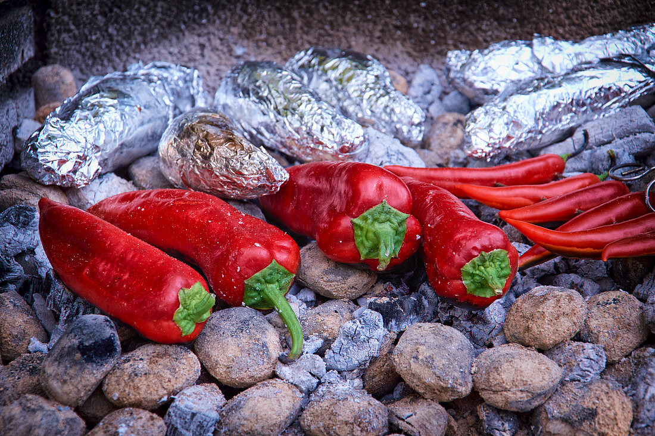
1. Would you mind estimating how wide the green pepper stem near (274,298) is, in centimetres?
3.0 centimetres
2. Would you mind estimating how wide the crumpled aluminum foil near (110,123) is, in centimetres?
6.7 centimetres
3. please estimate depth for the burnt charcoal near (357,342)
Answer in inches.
11.9 inches
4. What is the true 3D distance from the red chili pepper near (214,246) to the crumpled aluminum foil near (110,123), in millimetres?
146 millimetres
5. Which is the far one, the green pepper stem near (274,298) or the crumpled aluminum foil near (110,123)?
the crumpled aluminum foil
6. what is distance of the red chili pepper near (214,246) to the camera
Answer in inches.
12.8 inches
